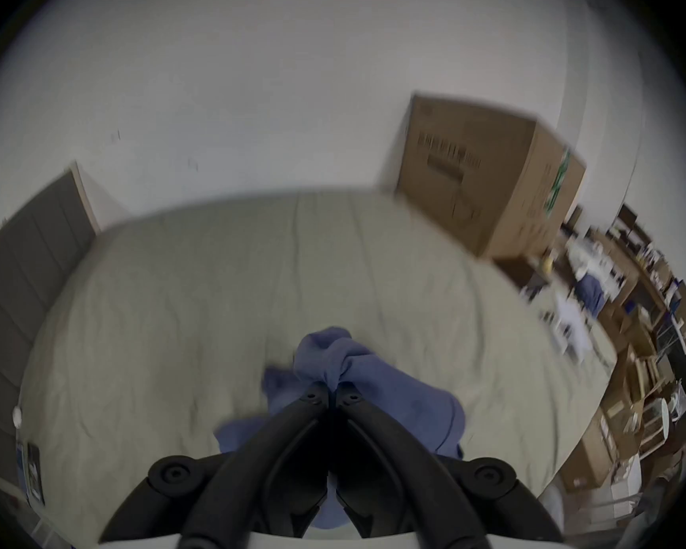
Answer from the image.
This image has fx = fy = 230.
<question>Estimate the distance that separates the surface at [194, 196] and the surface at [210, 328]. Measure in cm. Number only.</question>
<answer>68.4</answer>
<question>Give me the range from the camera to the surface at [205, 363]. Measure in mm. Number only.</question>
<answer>362</answer>
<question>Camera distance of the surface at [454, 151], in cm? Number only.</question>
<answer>65.9</answer>
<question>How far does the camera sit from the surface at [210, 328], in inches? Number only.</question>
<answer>16.7</answer>
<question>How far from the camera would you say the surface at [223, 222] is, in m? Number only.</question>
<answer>0.758</answer>
